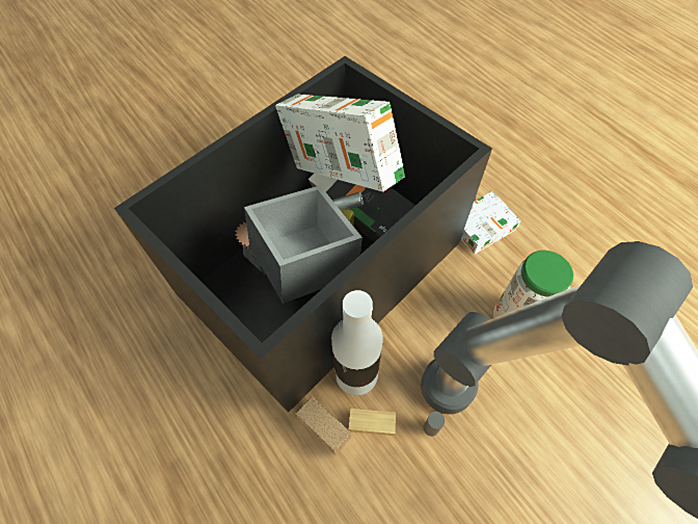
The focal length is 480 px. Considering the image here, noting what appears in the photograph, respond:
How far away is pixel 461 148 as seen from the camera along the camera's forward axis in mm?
618

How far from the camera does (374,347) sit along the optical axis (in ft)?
1.761

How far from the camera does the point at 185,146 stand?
90.0cm

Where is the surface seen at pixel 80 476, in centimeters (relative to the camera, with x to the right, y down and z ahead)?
(-34.2, 27.3, 61.3)

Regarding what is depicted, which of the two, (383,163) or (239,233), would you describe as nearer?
(383,163)

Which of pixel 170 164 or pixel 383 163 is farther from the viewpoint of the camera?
pixel 170 164

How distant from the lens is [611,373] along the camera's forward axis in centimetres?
67.1

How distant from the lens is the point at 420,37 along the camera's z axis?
106.0cm

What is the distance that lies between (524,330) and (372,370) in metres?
0.239

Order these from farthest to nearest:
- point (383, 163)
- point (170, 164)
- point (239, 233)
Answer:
point (170, 164) → point (239, 233) → point (383, 163)

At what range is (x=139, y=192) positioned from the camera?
0.564m

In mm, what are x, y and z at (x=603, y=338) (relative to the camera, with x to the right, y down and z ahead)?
(165, 49, 305)

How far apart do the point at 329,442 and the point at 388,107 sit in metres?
0.408

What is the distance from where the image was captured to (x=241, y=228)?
2.308 ft

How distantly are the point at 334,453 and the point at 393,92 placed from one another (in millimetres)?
484

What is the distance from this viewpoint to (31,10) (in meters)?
1.121

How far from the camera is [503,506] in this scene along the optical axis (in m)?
0.588

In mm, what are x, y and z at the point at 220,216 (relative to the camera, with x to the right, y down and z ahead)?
(-185, -65, 688)

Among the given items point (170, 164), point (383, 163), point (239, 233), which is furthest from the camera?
point (170, 164)

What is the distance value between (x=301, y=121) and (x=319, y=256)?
0.180 meters

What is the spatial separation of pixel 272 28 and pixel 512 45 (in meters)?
0.537

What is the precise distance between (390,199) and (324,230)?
0.433 feet
